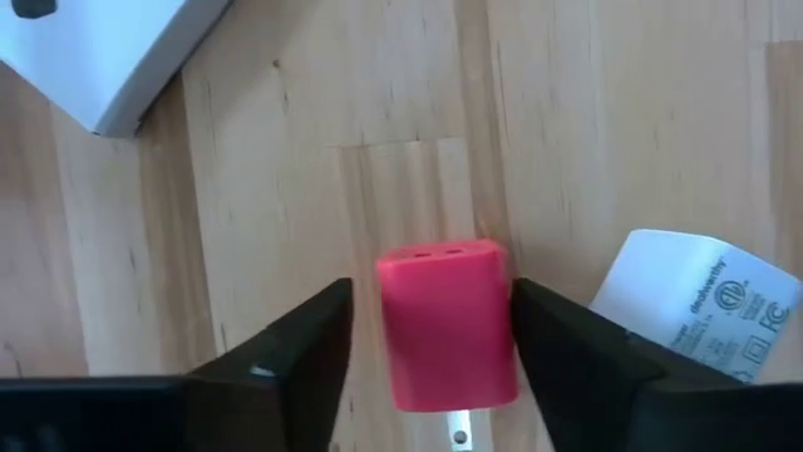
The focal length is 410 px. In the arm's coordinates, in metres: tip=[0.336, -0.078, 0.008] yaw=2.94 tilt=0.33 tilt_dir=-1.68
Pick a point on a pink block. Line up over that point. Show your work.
Pink block: at (444, 281)
Going straight down, the gripper lands at: (441, 300)
Gap right in the picture ≈ 0.000 m
Gap up in the picture ≈ 0.006 m
Picture right, in the arm's axes = (cos(yaw), sin(yaw)) = (cos(2.94), sin(2.94)) = (-0.980, 0.200)
Picture up, in the arm's axes = (-sin(yaw), cos(yaw)) = (-0.200, -0.980)
Move = gap right · picture right + gap up · picture up = 0.000 · (-0.980, 0.200) + 0.006 · (-0.200, -0.980) = (-0.001, -0.006) m
New position = tip + move = (0.336, -0.078) + (-0.001, -0.006) = (0.335, -0.084) m
Distance to move = √((-0.001)² + (-0.006)²) = 0.006 m
Lined up already (within 0.02 m)? 0.006 < 0.02, so yes
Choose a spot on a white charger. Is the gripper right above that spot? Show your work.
White charger: at (690, 290)
Going straight down, the gripper lands at: (441, 300)
Gap right in the picture ≈ 0.055 m
Gap up in the picture ≈ 0.005 m
Picture right, in the arm's axes = (cos(yaw), sin(yaw)) = (cos(2.94), sin(2.94)) = (-0.980, 0.200)
Picture up, in the arm's axes = (-sin(yaw), cos(yaw)) = (-0.200, -0.980)
Move = gap right · picture right + gap up · picture up = 0.055 · (-0.980, 0.200) + 0.005 · (-0.200, -0.980) = (-0.055, 0.006) m
New position = tip + move = (0.336, -0.078) + (-0.055, 0.006) = (0.281, -0.072) m
Distance to move = √((-0.055)² + 0.006²) = 0.055 m
Lined up (within 0.02 m)? 0.055 ≥ 0.02, so no
